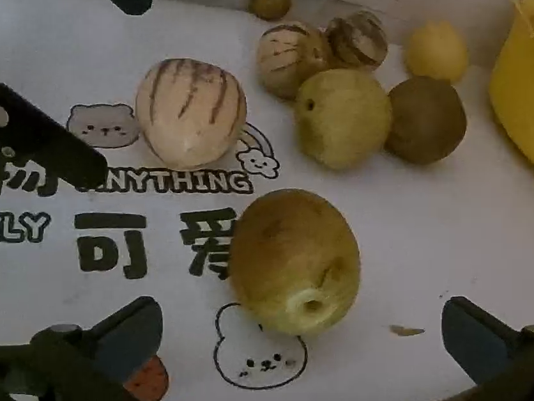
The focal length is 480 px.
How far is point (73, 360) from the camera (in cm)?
7.3
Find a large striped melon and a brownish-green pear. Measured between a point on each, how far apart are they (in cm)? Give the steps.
Large striped melon: at (190, 109), depth: about 20.4 cm
Brownish-green pear: at (294, 263), depth: about 17.0 cm
Gap across the image: about 7.7 cm
Depth gap = 20.4 - 17.0 = 3.4 cm
Straight-line distance = sqrt(gap across the image^2 + depth gap^2) = sqrt(7.7^2 + 3.4^2) = 8.4 cm
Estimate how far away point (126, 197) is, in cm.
21.2
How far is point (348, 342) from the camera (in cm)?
21.3
